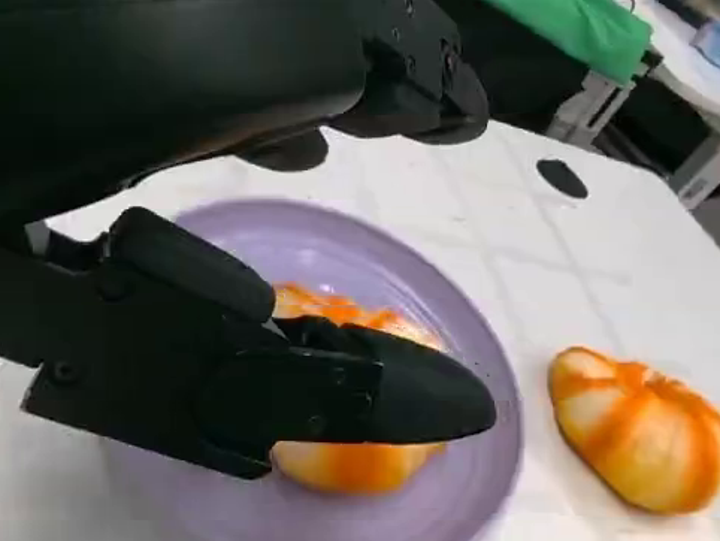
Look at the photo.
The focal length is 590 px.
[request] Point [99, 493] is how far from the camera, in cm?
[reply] Point [99, 493] sits about 20.6 cm away.
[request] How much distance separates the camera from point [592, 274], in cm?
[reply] Close to 45.7 cm.
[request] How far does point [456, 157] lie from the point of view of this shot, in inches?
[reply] About 19.8 in from the camera.
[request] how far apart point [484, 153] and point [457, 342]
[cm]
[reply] ~26.5 cm
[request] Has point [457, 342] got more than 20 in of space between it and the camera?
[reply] nope
